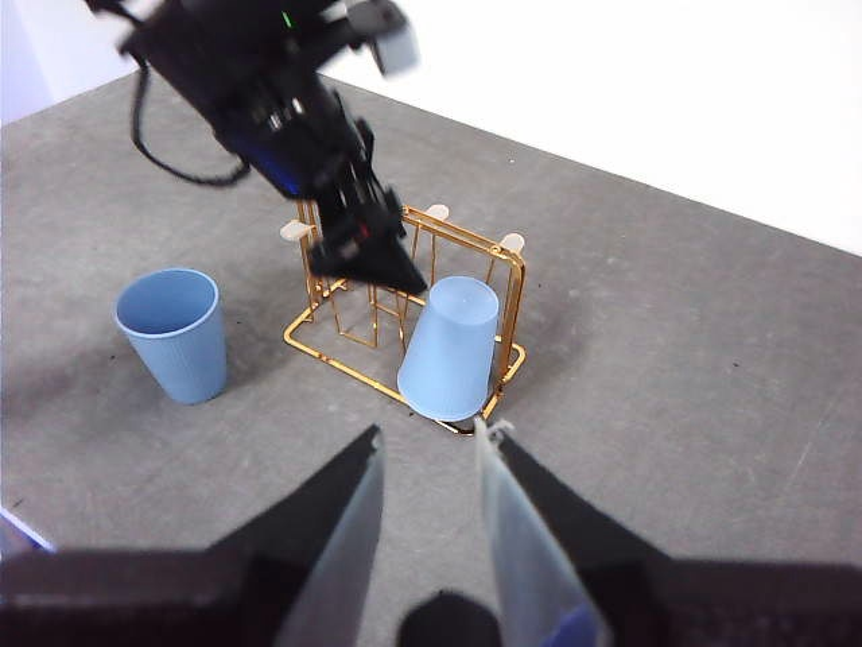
Operator: Is the rack located at (472, 243) less than 0.17 meters from where the fingers end? Write 1 for yes and 0 for no.
Robot: 0
